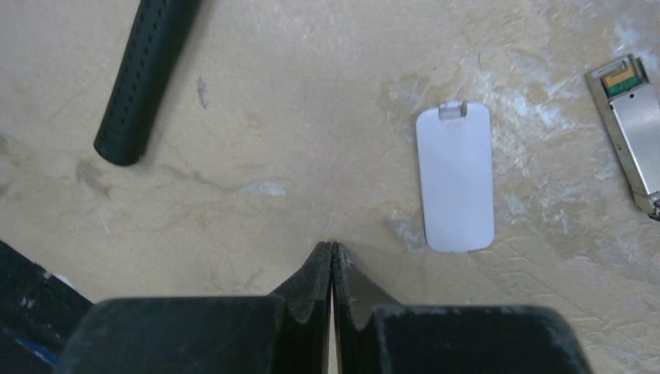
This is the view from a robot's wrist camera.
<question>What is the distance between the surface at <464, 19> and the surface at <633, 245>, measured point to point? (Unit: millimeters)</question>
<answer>Roughly 111 mm in a straight line.</answer>
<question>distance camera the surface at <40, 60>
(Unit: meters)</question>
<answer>The surface at <40, 60> sits about 0.160 m away.</answer>
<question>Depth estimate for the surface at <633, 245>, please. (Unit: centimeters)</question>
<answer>13.3 cm, roughly.</answer>
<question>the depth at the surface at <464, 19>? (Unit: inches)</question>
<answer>That's 4.9 in.</answer>
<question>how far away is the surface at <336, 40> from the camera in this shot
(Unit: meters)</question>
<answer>The camera is 0.134 m from the surface at <336, 40>.</answer>
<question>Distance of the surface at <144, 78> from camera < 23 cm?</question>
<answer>yes</answer>
